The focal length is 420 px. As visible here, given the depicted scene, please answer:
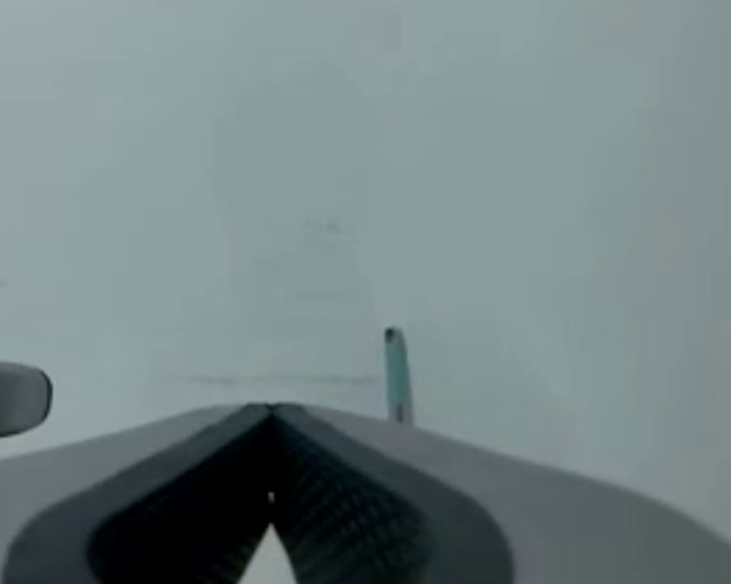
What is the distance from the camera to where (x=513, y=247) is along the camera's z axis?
1.698 feet

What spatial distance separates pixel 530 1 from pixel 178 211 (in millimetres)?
562

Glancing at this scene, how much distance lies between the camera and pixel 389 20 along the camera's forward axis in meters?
0.475

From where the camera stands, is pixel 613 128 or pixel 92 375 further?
pixel 92 375

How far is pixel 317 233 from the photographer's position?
53.0 cm

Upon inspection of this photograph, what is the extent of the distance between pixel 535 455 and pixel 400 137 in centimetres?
45.0

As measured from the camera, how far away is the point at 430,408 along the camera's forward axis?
1.825 ft

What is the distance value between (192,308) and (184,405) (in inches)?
5.79

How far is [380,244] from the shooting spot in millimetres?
527

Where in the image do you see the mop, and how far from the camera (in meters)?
(400, 375), 0.549 meters

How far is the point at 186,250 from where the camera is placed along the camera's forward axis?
54.3 cm

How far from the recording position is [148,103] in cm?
50.6

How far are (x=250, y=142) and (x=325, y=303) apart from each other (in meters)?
0.235

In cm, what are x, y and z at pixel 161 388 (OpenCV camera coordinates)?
(-29.1, 15.4, 57.7)

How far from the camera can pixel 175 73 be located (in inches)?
19.54

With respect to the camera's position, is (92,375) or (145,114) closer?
(145,114)

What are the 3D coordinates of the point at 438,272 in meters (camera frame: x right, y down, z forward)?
(0.091, -0.023, 0.529)
